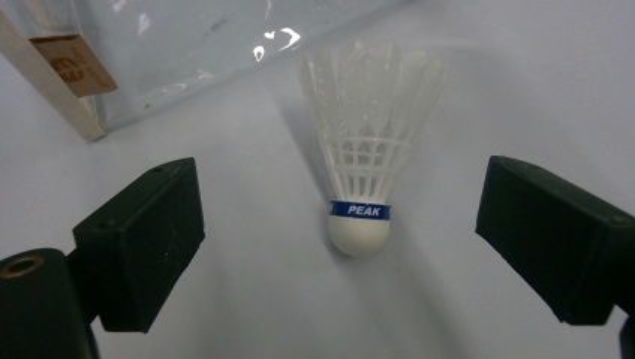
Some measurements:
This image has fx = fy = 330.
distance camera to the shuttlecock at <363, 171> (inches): 5.0
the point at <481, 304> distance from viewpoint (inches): 5.4
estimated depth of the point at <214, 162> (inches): 6.5
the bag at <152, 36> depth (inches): 7.6
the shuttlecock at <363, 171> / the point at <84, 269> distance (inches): 3.6
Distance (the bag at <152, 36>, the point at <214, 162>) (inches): 3.7
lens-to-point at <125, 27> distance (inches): 7.8
